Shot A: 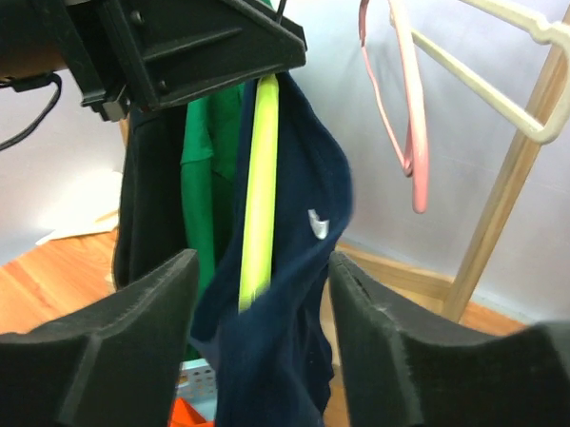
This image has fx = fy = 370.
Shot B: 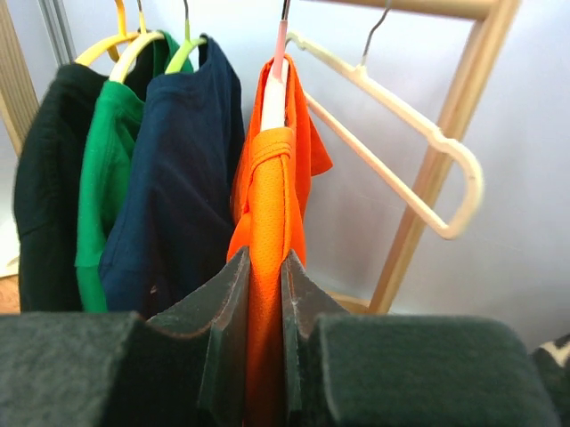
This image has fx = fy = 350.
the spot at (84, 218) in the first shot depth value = 81.0 cm
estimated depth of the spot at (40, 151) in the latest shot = 24.3 cm
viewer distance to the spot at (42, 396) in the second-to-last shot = 5.6 cm
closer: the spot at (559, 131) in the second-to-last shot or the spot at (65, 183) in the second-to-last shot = the spot at (559, 131) in the second-to-last shot
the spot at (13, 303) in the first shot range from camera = 64.0 cm
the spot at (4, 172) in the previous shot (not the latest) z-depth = 70.3 cm
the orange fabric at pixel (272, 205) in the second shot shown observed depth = 13.3 cm
